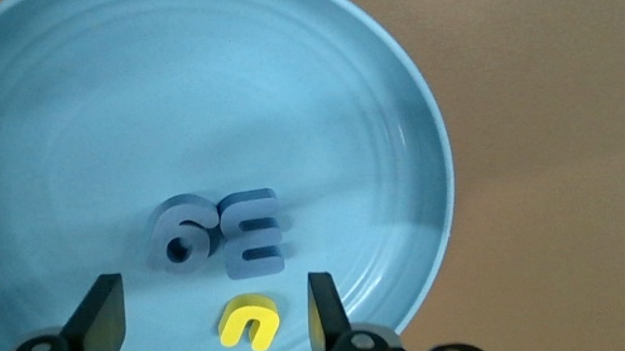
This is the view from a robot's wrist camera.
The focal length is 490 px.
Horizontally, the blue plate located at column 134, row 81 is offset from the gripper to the left.
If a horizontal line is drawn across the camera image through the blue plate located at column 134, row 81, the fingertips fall below it.
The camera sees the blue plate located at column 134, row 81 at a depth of 176 mm.
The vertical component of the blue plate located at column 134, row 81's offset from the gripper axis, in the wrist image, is 70 mm up.
